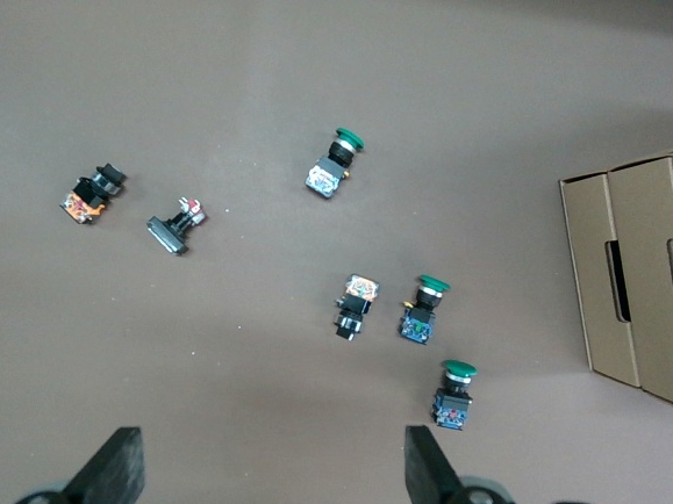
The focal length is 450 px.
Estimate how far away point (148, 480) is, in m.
0.574
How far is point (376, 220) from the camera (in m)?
0.546
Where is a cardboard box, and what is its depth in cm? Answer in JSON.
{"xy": [617, 208], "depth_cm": 45.0}
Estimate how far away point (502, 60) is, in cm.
53.0
